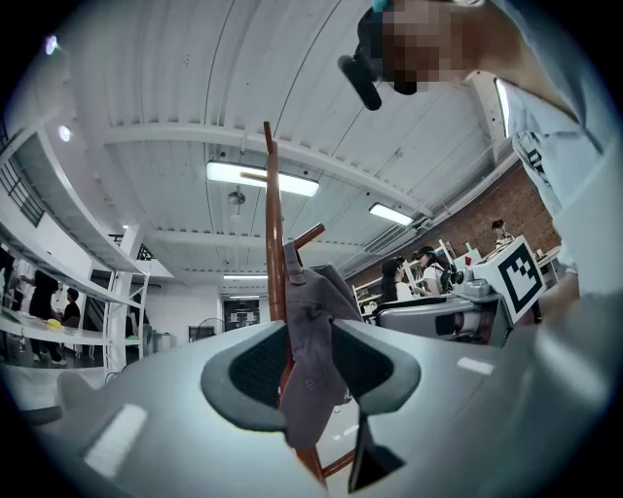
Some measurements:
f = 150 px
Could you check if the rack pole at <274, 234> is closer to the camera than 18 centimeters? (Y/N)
N

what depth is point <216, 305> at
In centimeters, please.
approximately 435.5 centimeters

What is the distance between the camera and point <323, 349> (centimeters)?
approximately 12.8 centimeters

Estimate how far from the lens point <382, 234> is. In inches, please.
approximately 151.1 inches

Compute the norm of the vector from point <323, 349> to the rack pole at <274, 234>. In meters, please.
approximately 0.192 meters

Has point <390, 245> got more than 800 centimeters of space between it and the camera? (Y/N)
N

